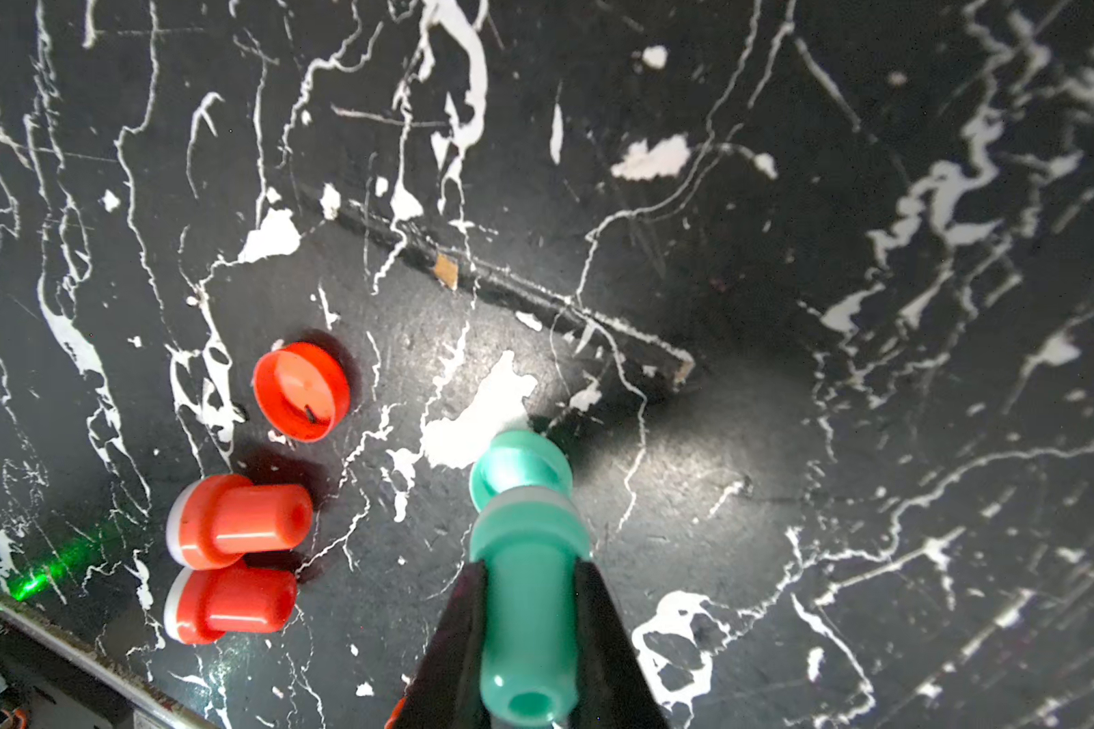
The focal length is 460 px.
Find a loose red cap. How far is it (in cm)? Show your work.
Pixel: (301, 392)
Endpoints: (271, 352), (333, 428)
Size in the image = sqrt((333 - 271)^2 + (428 - 352)^2) = 98 px
Real size ≈ 2.7 cm
Distance = focal length * real size / size in the image = 460 * 2.7 / 98 = 12.7 cm
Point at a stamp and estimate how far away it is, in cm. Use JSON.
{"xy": [529, 634], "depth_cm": 7.4}
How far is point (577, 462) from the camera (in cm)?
12.0
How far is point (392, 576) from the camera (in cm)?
15.3
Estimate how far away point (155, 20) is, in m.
0.111
